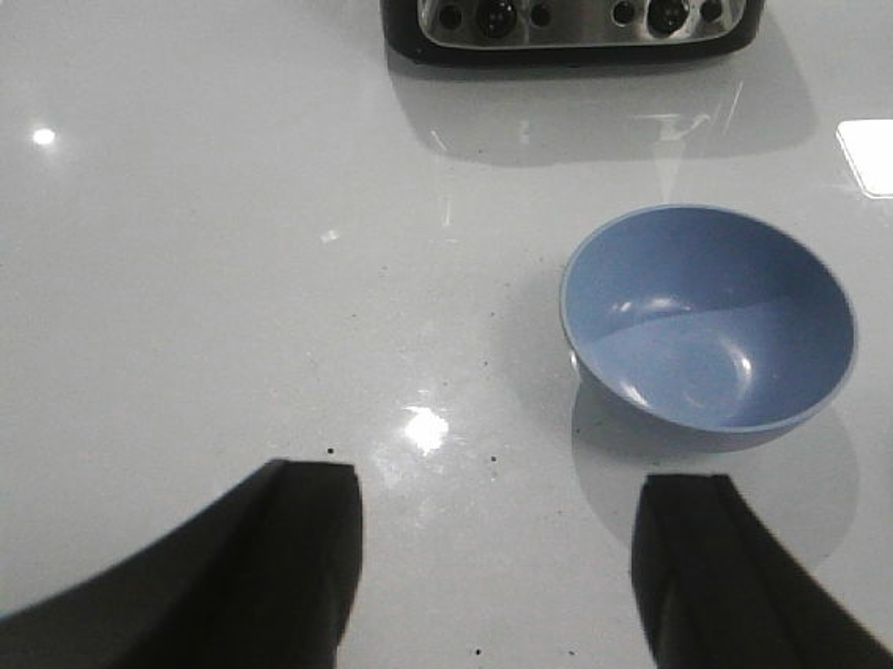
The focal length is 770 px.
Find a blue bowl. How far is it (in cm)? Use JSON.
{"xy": [698, 310], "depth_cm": 41.4}
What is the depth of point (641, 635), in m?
0.320
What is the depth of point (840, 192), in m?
0.485
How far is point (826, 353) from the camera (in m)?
0.355
